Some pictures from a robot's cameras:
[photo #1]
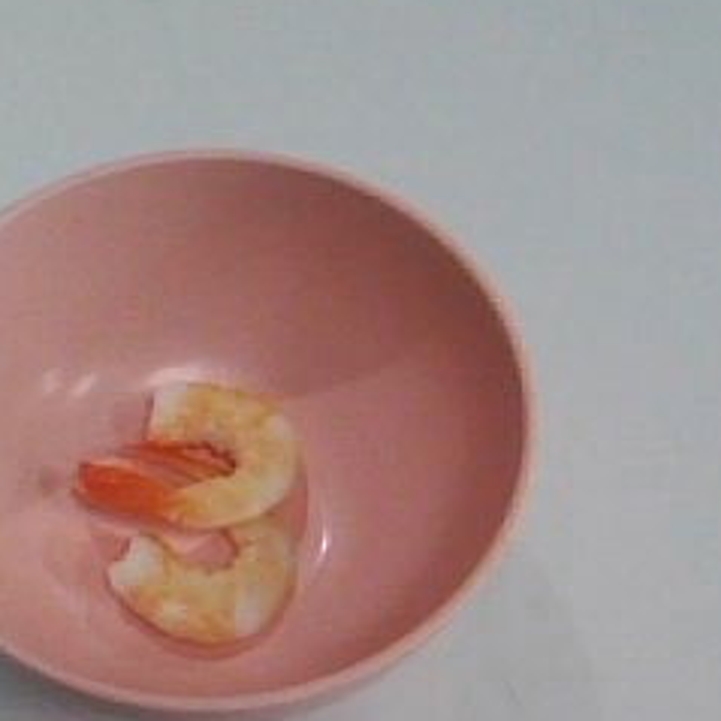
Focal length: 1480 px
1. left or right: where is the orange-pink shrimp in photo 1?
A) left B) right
A)
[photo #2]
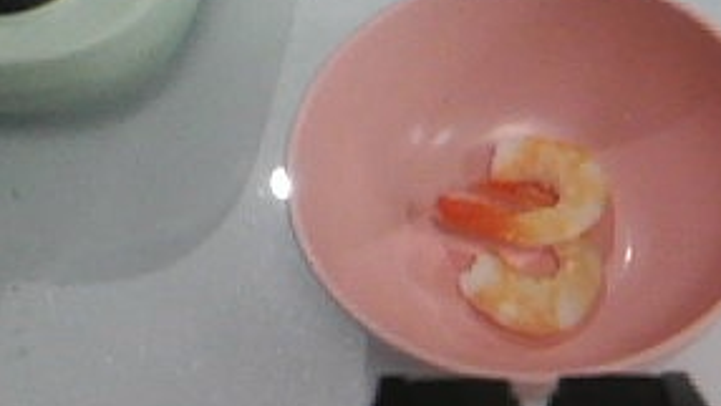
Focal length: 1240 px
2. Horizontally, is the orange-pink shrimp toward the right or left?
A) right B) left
A)
